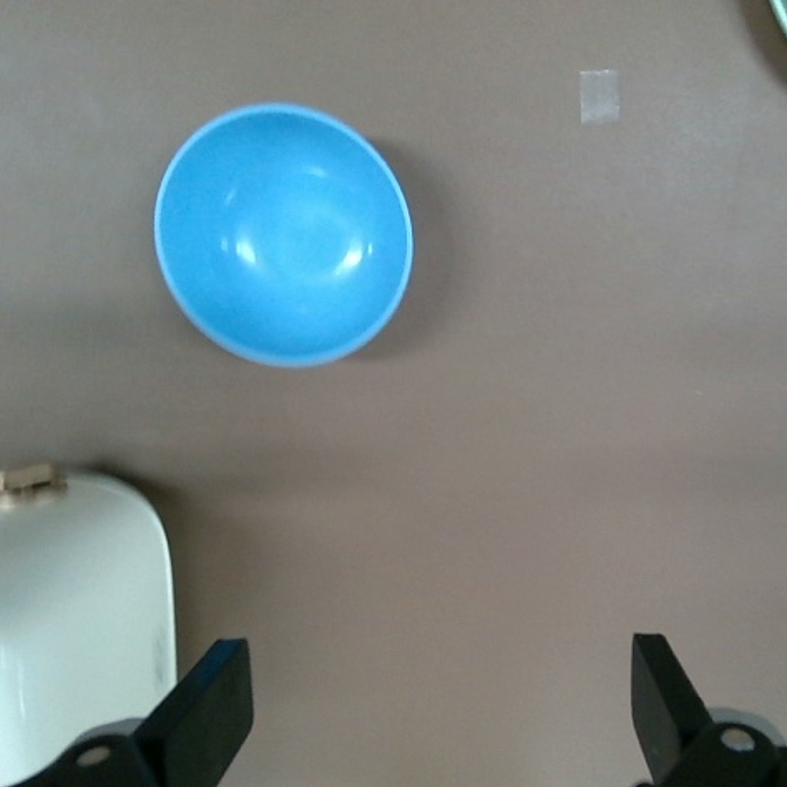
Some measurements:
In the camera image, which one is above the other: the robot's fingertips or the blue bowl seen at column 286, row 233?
the blue bowl seen at column 286, row 233
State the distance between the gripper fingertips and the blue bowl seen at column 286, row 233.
29.7 cm
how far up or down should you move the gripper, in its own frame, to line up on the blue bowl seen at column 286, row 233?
up 14.6 cm
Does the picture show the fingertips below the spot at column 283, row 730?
no
